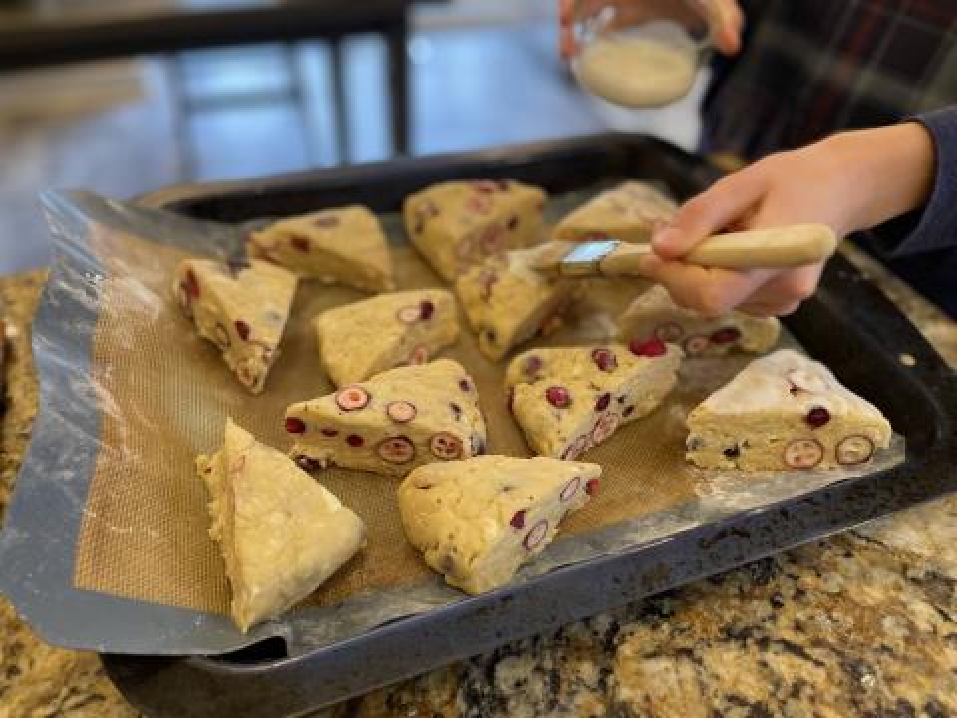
- Wider than 13 cm? I mean the triangular scone at column 274, row 527. Return a boolean.
= False
- How long is the pastry brush at column 702, row 256 in reality in centimeters?
= 15.8
